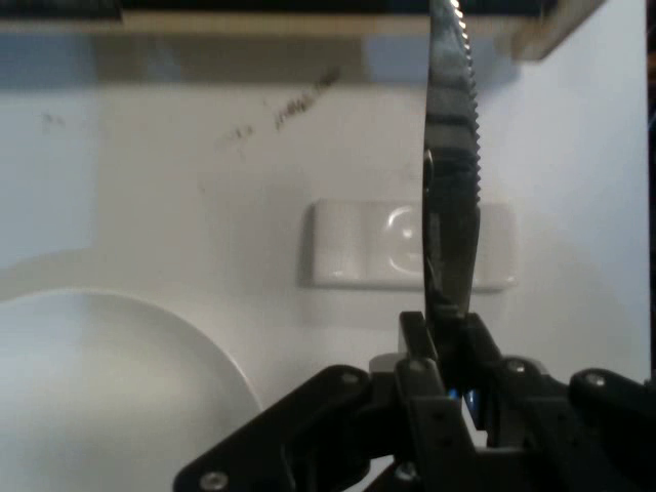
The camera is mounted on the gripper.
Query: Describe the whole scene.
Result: A black gripper holds a serrated metal knife above a white surface. A glossy white rectangular object lies behind the knife, and part of a round white dish is at the lower left. There are some dark smudges on the surface near the top.
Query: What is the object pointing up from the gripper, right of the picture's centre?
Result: It is a metal knife with a serrated edge.
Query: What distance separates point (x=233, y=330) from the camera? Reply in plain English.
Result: In camera coordinates, point (x=233, y=330) has a depth of 301 mm.
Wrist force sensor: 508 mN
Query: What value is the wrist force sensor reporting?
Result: 508 mN
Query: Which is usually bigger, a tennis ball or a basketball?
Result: A basketball is bigger than a tennis ball.
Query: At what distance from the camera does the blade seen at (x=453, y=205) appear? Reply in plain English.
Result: The camera sees the blade seen at (x=453, y=205) at a depth of 175 mm.
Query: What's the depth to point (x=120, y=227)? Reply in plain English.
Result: Relative to the camera, point (x=120, y=227) sits at a depth of 302 mm.
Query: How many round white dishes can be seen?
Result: There is one round white dish.
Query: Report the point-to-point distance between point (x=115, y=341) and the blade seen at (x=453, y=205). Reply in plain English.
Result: The Euclidean distance from point (x=115, y=341) to the blade seen at (x=453, y=205) measures 185 mm.
